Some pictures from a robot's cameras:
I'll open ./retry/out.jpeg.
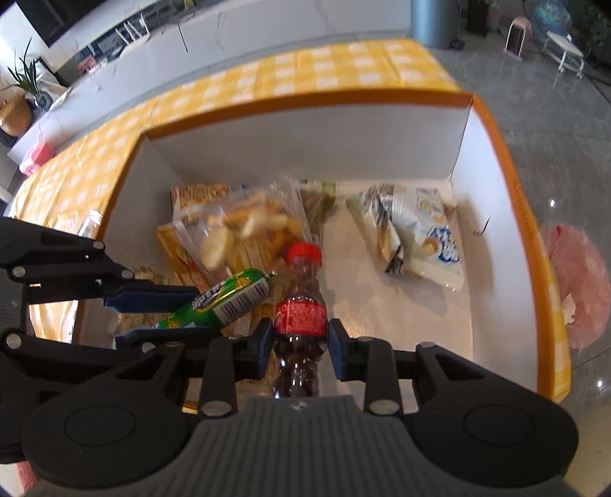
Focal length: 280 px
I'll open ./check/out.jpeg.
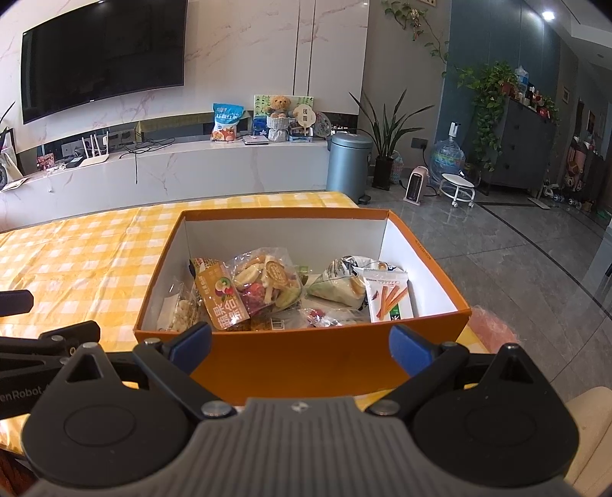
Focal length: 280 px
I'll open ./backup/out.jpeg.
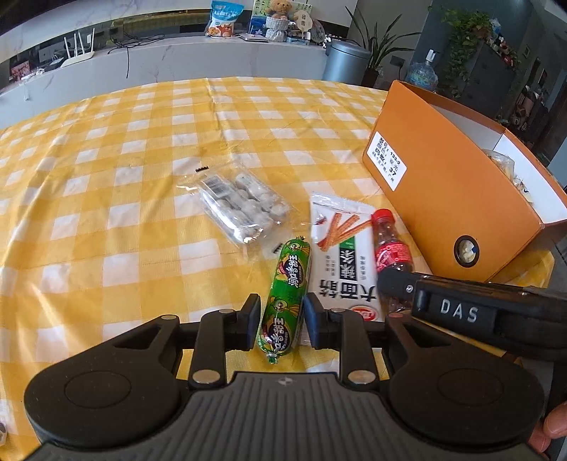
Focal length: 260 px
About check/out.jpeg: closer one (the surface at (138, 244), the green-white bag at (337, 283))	The green-white bag at (337, 283).
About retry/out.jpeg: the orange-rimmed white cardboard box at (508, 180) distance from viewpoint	14.1 centimeters.
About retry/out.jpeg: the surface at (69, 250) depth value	13.8 centimeters.
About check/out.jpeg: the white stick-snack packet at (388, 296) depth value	32.8 centimeters.
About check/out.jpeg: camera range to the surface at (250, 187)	169.8 centimeters.
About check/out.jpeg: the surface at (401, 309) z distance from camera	32.4 centimeters.
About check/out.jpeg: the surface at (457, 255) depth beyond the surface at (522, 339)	46.5 centimeters.
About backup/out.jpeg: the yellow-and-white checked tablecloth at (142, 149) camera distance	26.0 centimeters.
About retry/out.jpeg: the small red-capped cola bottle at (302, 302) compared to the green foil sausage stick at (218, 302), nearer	The small red-capped cola bottle.
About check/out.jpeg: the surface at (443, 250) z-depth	134.6 centimeters.
